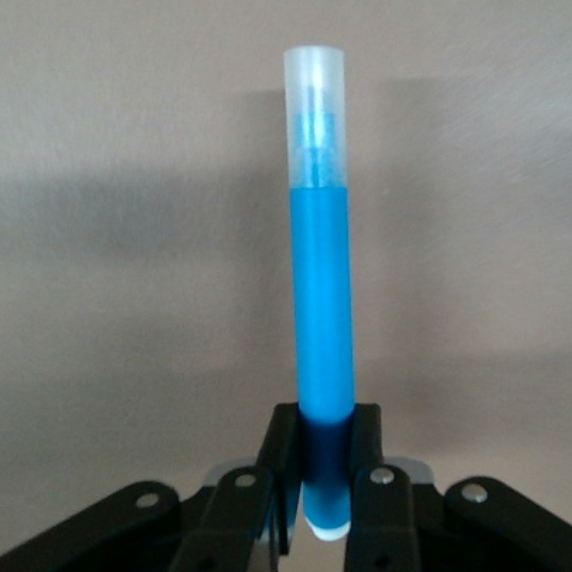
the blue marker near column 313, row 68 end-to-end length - 12.9 cm.
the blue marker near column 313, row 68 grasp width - 1.4 cm.
